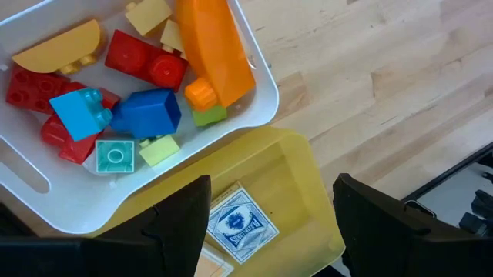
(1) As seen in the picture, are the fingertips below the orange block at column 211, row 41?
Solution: yep
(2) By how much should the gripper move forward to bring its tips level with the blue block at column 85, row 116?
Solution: about 7.3 centimetres
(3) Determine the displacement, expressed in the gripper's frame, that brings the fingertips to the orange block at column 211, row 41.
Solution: 3.8 centimetres to the left, 6.1 centimetres up, 10.2 centimetres forward
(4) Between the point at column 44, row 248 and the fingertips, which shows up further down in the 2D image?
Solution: the point at column 44, row 248
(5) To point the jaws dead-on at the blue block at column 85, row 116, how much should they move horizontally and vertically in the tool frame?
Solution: 12.6 centimetres to the left, 1.2 centimetres up
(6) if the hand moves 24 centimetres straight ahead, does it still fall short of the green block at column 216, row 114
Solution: nope
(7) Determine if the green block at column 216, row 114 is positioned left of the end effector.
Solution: yep
